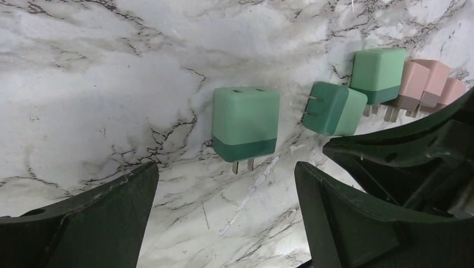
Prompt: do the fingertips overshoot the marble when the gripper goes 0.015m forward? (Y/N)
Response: N

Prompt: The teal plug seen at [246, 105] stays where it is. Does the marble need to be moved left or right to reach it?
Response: Right

